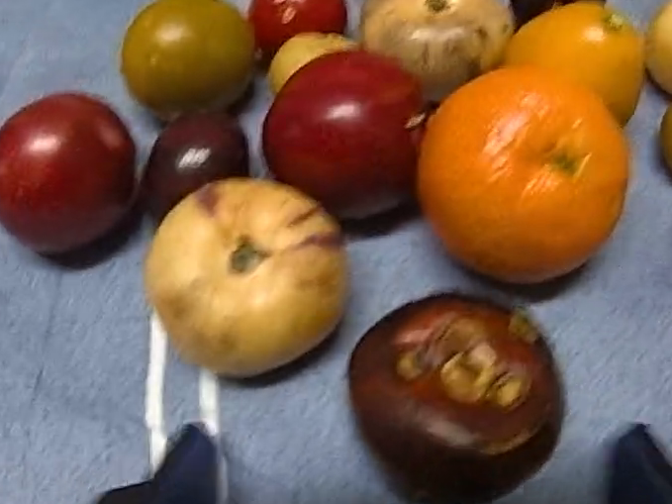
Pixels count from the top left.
Input: Turn the image upside down: which of the small red fruit at (63, 159) or the dark brown fruit at (453, 383) would now appear lower?
Output: The small red fruit
Input: A curtain drawn across the picture starting from the left side would cover which first, the small red fruit at (63, 159) or the dark brown fruit at (453, 383)?
Output: The small red fruit
Input: With the camera turned upside down around its lens axis, which side of the orange at (525, 168) would the small red fruit at (63, 159) be on, right or left?
Output: Right
Input: Which half, top or bottom, does the dark brown fruit at (453, 383) occupy after the frame is given a three-quarter turn anticlockwise?
Output: Bottom
Input: If the robot must leave behind whichever item appears nearer the bottom of the photo, which of the dark brown fruit at (453, 383) or the small red fruit at (63, 159) does it take?
Output: The small red fruit
